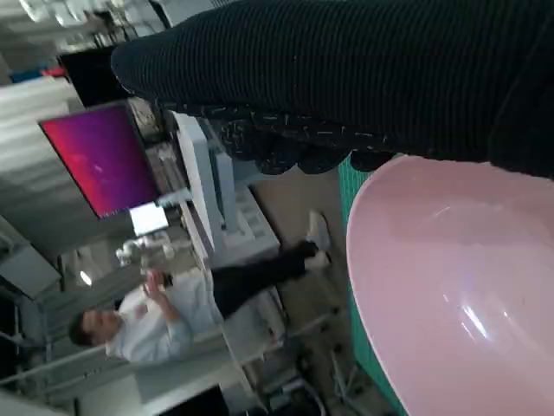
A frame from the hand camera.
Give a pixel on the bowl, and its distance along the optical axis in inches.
column 459, row 287, 8.8 inches

